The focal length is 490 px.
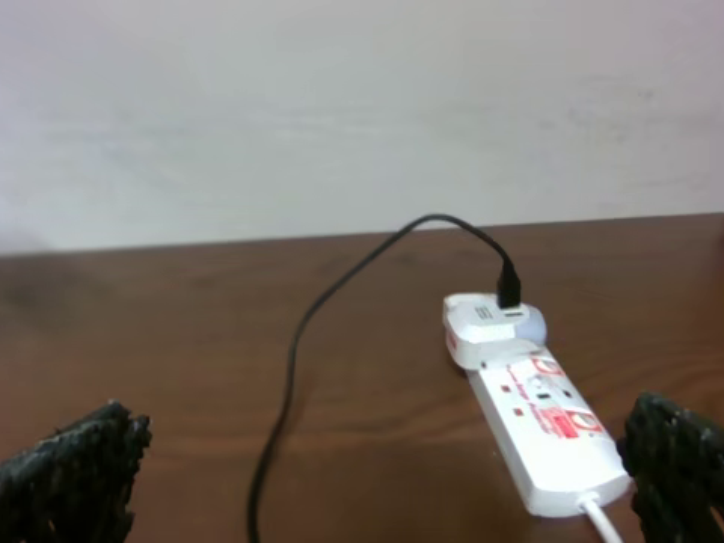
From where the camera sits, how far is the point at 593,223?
657 mm

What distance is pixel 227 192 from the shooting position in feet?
1.994

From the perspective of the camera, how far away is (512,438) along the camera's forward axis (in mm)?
302

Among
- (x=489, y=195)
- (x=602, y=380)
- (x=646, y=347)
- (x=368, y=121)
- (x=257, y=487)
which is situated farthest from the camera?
(x=489, y=195)

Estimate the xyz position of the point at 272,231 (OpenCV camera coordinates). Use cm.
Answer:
(-11.6, -5.2, 63.7)

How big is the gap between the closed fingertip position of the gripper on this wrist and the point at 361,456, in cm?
24.6

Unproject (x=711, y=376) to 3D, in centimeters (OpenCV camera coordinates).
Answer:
(27.8, 8.3, 38.3)

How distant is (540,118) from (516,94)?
4.5 cm

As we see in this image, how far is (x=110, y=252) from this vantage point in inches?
24.50

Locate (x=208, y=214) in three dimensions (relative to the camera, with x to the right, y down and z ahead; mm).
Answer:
(-192, -71, 618)

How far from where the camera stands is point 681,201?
670 mm

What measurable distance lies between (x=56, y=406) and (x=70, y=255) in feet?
0.993

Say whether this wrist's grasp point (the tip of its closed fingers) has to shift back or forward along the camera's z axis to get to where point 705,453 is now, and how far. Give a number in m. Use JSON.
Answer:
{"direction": "back", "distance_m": 0.023}

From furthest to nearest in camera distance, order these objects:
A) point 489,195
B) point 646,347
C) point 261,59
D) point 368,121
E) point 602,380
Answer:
point 489,195
point 368,121
point 261,59
point 646,347
point 602,380

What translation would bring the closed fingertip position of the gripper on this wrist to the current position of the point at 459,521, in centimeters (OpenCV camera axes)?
(5.5, 11.0, 18.6)

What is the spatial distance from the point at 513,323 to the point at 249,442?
0.669 ft

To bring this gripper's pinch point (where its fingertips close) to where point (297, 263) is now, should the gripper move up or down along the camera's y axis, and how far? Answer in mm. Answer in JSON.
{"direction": "up", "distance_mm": 44}

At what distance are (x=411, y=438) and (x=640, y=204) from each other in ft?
1.720

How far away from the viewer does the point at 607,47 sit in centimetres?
56.7

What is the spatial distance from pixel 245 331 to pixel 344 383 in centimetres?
12.2

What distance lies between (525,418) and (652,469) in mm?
242

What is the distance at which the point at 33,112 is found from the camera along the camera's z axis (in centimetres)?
54.5

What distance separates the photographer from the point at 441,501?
0.292 m

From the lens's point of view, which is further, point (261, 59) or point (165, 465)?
point (261, 59)

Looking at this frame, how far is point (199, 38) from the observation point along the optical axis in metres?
0.527

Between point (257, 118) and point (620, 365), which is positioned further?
point (257, 118)

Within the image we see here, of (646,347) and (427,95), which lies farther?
(427,95)
